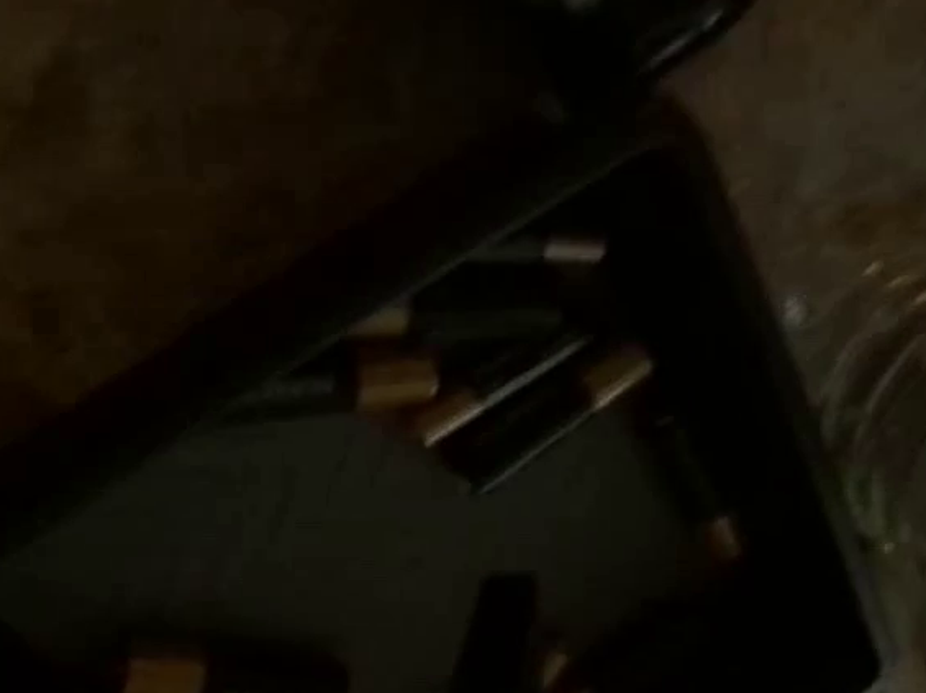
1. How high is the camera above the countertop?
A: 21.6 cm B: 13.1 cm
A
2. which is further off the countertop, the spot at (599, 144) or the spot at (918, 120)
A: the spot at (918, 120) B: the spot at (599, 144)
B
